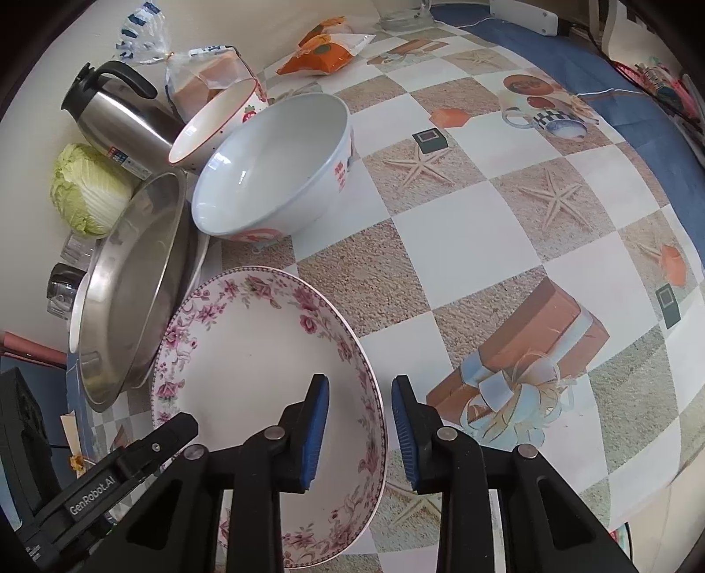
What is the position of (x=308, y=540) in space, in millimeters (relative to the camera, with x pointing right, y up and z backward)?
(-27, -125, -106)

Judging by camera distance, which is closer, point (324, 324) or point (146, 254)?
point (324, 324)

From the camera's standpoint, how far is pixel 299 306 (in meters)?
0.14

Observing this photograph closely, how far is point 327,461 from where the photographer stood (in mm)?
126

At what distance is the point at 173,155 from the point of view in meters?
0.19

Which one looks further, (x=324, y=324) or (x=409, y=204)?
(x=409, y=204)

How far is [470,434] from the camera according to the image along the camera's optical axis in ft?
0.36

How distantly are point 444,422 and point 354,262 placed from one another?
0.10 metres

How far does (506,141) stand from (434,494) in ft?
0.72

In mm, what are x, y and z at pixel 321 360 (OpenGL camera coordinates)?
(-19, -26, -138)

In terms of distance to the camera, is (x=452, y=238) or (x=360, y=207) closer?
(x=452, y=238)

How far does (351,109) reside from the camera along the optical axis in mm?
193

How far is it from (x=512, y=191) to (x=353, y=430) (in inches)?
6.24

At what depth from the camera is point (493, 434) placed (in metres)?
0.11

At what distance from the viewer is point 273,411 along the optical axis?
0.470 ft

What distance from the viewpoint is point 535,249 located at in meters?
0.12

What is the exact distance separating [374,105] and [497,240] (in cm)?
16.4

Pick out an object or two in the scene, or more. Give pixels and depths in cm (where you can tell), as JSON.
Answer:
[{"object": "orange snack packet", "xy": [326, 53]}, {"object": "cabbage", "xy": [88, 189]}, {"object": "floral-rimmed plate", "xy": [247, 352], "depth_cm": 15.8}, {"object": "chequered tablecloth", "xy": [484, 229], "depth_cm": 13.1}, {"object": "red-rimmed bowl", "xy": [216, 123], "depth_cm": 21.7}, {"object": "steel kettle", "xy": [115, 118]}]
